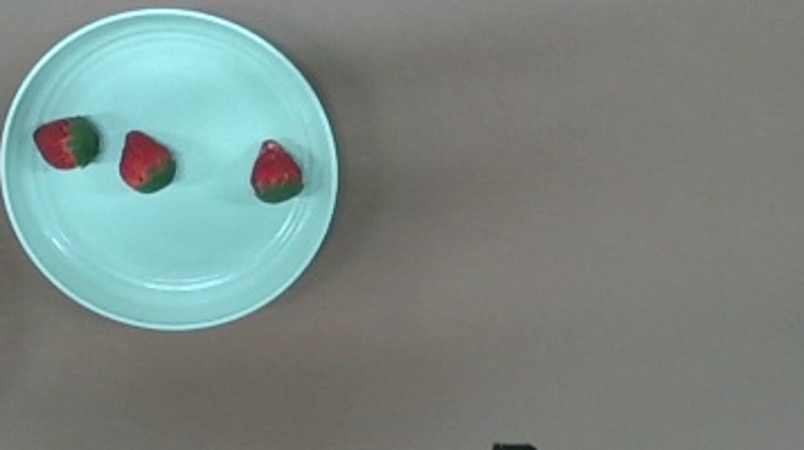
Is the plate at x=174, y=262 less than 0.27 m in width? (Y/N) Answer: Y
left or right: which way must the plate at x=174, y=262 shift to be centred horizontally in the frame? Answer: right
